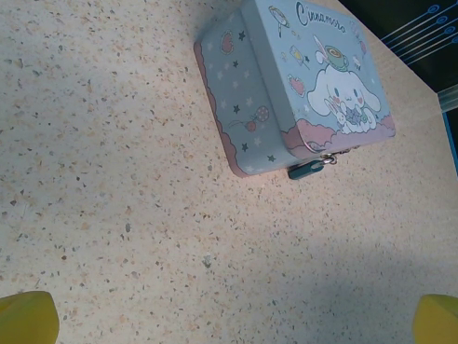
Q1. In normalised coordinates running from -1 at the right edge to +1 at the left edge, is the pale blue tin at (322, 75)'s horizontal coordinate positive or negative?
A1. negative

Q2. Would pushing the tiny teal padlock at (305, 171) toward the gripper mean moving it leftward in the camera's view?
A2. yes

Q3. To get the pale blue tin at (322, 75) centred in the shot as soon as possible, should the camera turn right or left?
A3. right

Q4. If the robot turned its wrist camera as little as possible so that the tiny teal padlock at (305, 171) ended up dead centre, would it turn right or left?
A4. right

